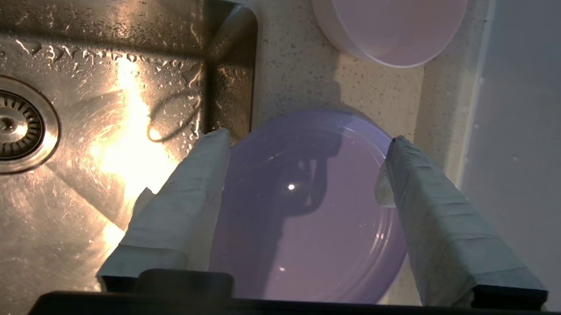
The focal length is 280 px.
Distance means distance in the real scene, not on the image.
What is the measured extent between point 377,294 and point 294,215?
4.60 inches

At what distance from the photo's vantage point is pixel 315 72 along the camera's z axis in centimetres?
24.2

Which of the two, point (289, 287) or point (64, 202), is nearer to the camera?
point (289, 287)

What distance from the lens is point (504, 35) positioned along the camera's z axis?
23.3 centimetres

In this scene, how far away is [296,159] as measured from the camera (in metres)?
0.23

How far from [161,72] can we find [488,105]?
0.39m

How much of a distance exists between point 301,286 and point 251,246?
0.205ft

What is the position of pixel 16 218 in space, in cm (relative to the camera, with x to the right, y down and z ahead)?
(-34.8, 8.0, 37.1)

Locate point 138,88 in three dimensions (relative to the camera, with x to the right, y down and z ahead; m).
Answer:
(-0.198, -0.098, 0.395)

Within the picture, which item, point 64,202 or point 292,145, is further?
point 64,202

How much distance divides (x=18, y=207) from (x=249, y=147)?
366mm

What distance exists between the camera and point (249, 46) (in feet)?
0.77

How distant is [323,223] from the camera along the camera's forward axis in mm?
255

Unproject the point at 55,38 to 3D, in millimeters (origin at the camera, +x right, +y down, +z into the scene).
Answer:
(-275, -147, 344)

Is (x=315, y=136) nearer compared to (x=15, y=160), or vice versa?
(x=315, y=136)

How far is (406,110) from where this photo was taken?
285 millimetres

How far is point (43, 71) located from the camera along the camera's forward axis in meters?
0.35

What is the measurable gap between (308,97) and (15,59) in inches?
14.42

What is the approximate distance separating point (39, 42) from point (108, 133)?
0.13 m

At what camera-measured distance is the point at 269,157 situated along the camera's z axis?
0.728 ft

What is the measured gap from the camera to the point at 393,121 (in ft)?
0.93
